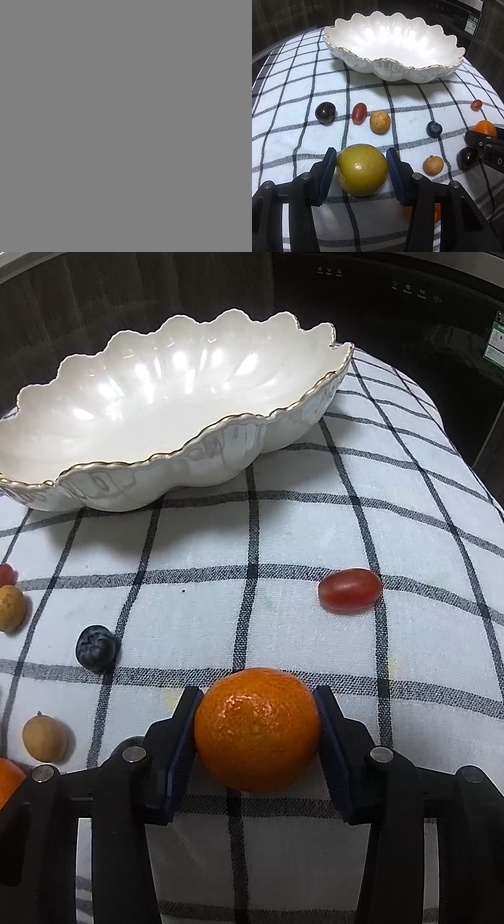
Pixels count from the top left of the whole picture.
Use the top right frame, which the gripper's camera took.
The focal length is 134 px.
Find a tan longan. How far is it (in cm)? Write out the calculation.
Location: (380, 121)
Edges: (380, 110), (380, 133)
Apparent size = 133 − 110 = 23 px
Real size ≈ 2.7 cm
Depth = focal length × real size ÷ apparent size = 134 × 2.7 ÷ 23 = 15.7 cm
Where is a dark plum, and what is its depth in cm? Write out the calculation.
Location: (325, 113)
Edges: (323, 102), (327, 123)
Apparent size = √((327 − 323)² + (123 − 102)²) = 21 px
Real size ≈ 2.8 cm
Depth = focal length × real size ÷ apparent size = 134 × 2.8 ÷ 21 = 17.9 cm
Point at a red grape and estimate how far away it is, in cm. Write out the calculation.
Location: (359, 113)
Edges: (356, 124), (362, 103)
Apparent size = √((362 − 356)² + (124 − 103)²) = 22 px
Real size ≈ 3.0 cm
Depth = focal length × real size ÷ apparent size = 134 × 3.0 ÷ 22 = 18.3 cm
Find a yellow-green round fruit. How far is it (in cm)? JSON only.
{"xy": [361, 170], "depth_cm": 9.3}
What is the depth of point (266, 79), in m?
0.236
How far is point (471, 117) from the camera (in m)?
0.170
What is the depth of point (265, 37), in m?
0.433
